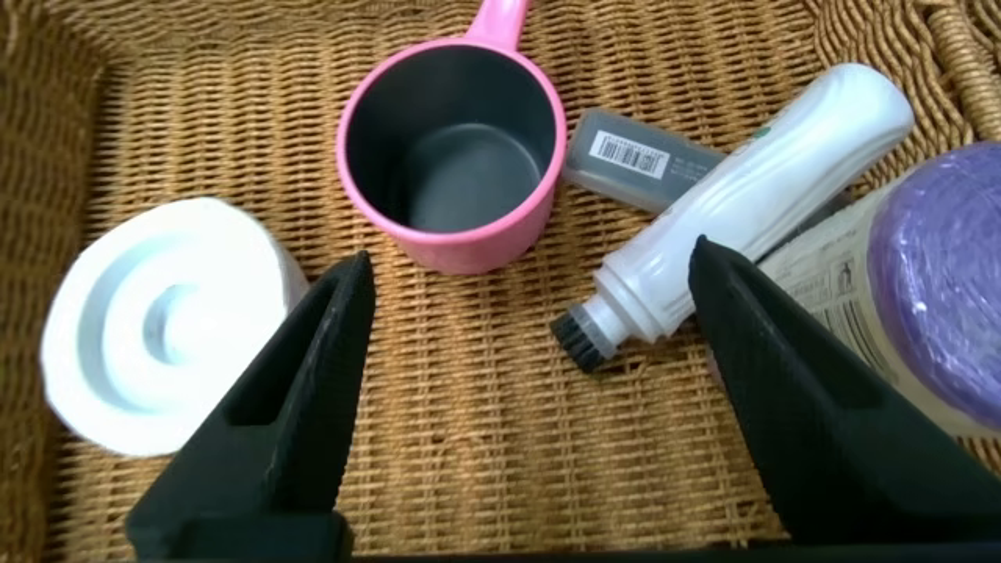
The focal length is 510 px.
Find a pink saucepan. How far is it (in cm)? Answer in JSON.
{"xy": [452, 149], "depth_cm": 23.3}
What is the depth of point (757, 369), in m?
0.092
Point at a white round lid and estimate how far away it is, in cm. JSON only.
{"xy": [165, 321], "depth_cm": 22.0}
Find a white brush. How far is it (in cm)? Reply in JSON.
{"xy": [751, 186], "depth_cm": 18.1}
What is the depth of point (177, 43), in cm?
27.8
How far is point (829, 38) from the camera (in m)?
0.240
